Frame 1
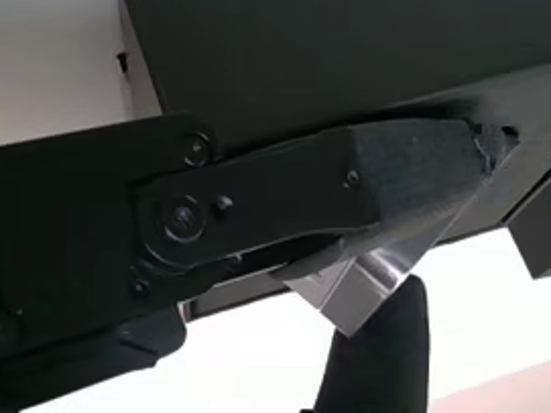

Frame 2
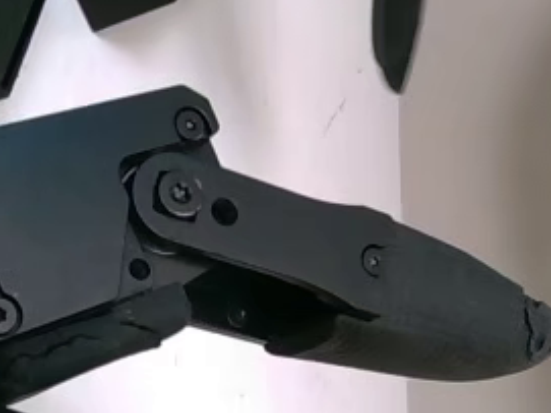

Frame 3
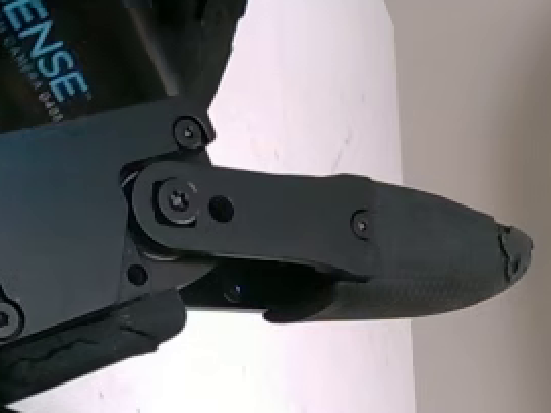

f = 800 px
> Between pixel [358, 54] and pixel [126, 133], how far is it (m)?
Approximately 0.652 m.
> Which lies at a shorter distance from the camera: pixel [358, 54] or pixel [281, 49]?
Pixel [281, 49] is closest.
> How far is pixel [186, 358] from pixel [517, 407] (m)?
approx 0.428 m
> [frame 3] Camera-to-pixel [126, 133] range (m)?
0.086 m or so.
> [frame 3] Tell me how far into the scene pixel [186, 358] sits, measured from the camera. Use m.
Somewhere near 0.315 m.
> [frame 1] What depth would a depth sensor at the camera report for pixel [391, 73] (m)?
About 0.111 m.
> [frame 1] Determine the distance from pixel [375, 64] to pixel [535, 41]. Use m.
About 0.024 m.
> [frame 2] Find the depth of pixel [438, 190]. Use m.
0.849 m from the camera.
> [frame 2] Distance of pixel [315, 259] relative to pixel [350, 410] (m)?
They're about 0.447 m apart.
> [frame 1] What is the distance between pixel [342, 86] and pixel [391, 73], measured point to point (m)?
0.007 m
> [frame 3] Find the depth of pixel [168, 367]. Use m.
I'd say 0.302 m.
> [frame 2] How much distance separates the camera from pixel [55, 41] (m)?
The camera is 0.298 m from pixel [55, 41].
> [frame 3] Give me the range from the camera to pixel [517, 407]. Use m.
Close to 0.656 m.
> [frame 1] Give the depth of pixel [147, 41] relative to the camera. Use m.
Its depth is about 0.114 m.
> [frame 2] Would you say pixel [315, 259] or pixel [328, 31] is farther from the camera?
That's pixel [328, 31].
